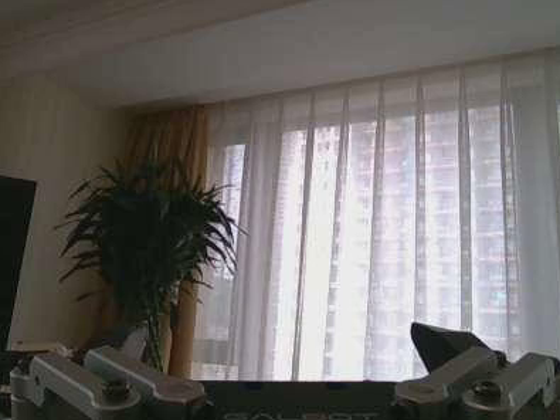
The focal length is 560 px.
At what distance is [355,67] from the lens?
255.2cm

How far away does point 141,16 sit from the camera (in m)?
2.413

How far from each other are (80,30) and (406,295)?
193.8 centimetres

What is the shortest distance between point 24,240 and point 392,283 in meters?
1.627

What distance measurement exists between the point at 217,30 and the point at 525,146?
1.393m

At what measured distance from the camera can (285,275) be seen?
108.42 inches

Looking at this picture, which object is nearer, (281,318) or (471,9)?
(471,9)

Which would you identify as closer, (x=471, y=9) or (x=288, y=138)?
(x=471, y=9)

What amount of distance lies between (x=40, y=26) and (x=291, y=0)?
1387 millimetres

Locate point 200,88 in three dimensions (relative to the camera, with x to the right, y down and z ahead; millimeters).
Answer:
(-408, -623, 2836)

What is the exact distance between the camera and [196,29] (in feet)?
7.431

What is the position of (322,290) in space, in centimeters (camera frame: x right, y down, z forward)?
(19.9, 37.8, 264.2)

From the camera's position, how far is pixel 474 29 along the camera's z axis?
7.213 ft

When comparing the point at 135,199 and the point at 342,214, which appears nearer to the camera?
the point at 135,199

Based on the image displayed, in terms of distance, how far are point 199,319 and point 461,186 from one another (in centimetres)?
148.1

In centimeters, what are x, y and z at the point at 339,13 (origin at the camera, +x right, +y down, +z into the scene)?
(22.6, -75.0, 212.3)

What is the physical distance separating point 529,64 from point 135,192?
5.914 feet

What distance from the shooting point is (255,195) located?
2968 millimetres

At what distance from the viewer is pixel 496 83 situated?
8.336ft

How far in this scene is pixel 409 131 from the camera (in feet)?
8.749

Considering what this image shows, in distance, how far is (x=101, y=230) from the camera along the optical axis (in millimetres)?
2252
